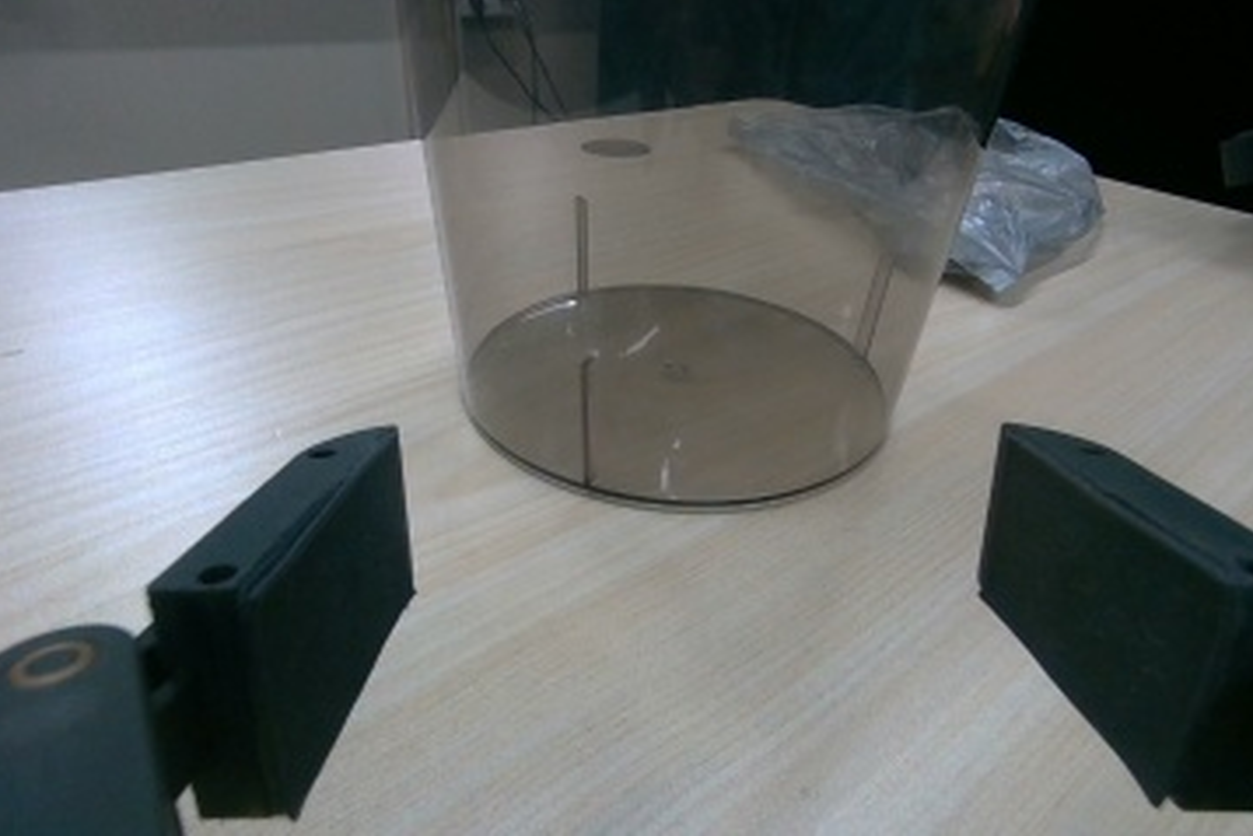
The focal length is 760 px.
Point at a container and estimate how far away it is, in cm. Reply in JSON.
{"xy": [705, 152], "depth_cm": 15.5}
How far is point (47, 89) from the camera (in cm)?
126.0
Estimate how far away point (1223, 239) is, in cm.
41.7
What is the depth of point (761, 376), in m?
0.185
